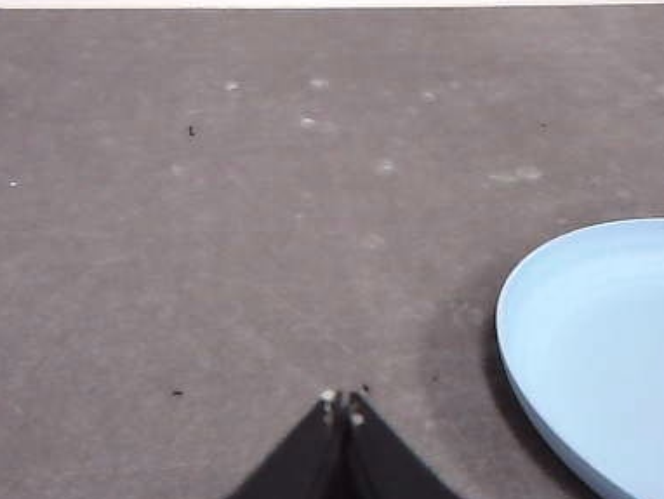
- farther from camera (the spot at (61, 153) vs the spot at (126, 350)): the spot at (61, 153)
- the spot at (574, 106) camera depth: 55.3 centimeters
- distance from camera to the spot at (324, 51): 63.6 centimeters
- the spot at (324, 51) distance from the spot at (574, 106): 20.3 centimeters
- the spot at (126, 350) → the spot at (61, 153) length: 19.1 centimeters
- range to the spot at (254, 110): 53.1 centimeters
